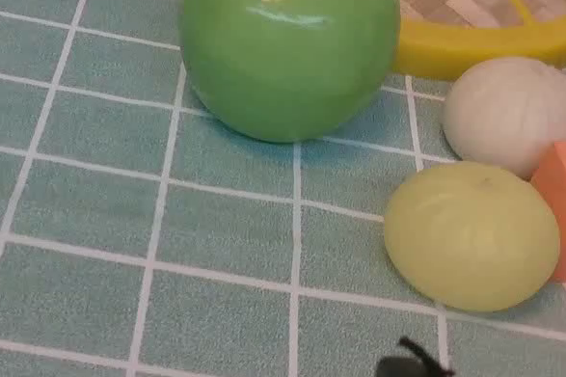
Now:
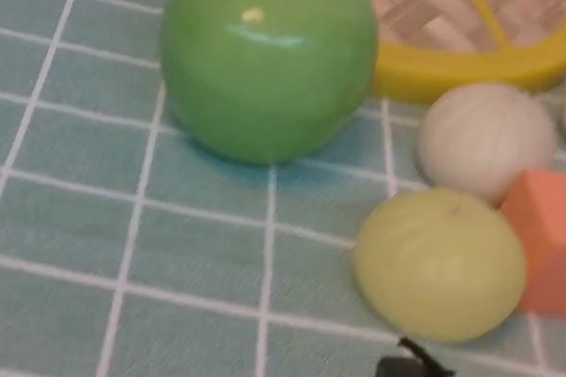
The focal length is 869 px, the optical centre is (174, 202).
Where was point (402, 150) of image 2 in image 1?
[428, 125]
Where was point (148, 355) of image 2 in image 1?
[182, 331]
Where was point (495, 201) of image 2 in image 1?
[525, 173]
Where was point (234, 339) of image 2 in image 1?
[266, 313]
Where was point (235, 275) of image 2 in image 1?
[264, 251]
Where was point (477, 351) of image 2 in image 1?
[513, 320]
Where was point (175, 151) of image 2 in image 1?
[199, 131]
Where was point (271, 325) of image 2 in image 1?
[302, 299]
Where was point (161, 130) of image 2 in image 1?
[183, 111]
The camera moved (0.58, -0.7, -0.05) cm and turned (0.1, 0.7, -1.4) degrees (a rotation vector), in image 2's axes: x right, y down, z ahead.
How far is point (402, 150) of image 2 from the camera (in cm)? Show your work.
Same point in image 1: (428, 125)
Lens distortion: small
Corrected for the turn = (428, 125) rotated by (-0.1, -0.7, 1.4) degrees = (418, 133)
Shift in y = 133 − 150 = -17 px
Pixels from centre = 133 − 202 = -69 px
Depth = (focal length × move down − pixels from centre × move ahead) ÷ shift = (869 × (-0.7) − (-69) × (-0.05)) ÷ (-17) = (-608.3 − 3.45) ÷ (-17) = -611.75 ÷ (-17) = 36.0 cm
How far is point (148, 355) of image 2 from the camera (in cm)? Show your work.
Same point in image 1: (182, 331)
Lens distortion: small
Corrected for the turn = (182, 331) rotated by (-0.1, -0.7, 1.4) degrees = (168, 333)
Shift in y = 333 − 355 = -22 px
Pixels from centre = 333 − 202 = 131 px
Depth = (focal length × move down − pixels from centre × move ahead) ÷ shift = (869 × (-0.7) − 131 × (-0.05)) ÷ (-22) = (-608.3 − (-6.55)) ÷ (-22) = -601.75 ÷ (-22) = 27.4 cm
